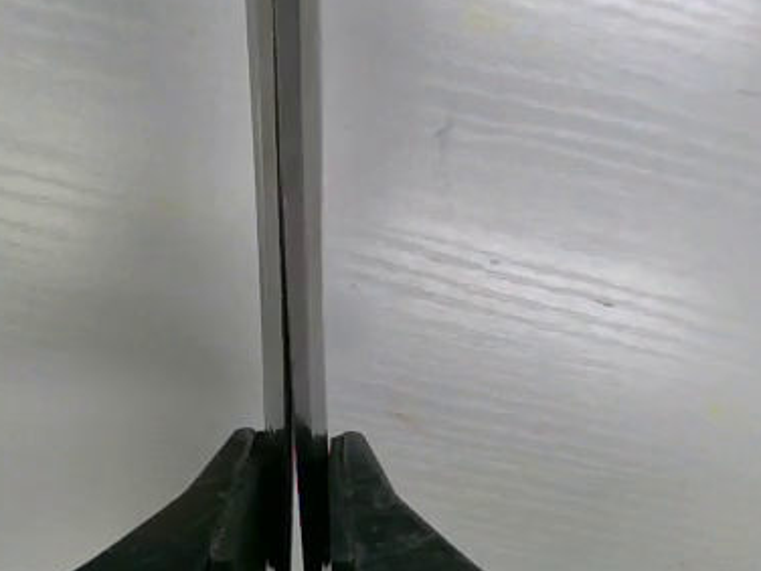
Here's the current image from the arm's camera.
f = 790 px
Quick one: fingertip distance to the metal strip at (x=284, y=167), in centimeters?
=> approximately 5.5 cm
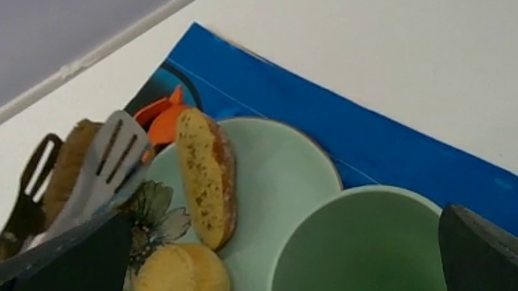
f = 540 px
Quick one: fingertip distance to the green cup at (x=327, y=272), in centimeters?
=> approximately 12.1 cm
